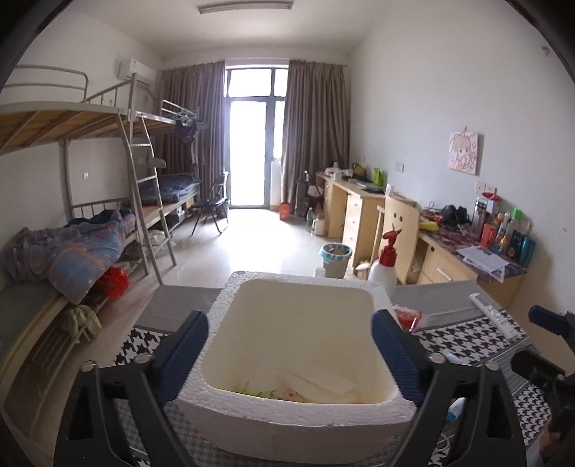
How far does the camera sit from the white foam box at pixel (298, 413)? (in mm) 108 millimeters
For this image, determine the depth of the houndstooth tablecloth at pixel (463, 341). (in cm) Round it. 33 centimeters
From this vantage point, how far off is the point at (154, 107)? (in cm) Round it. 278 centimeters
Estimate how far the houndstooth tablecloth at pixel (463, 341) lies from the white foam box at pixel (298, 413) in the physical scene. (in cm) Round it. 43 centimeters
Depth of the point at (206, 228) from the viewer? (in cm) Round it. 298 centimeters
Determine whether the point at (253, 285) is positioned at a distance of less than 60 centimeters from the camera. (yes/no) Yes
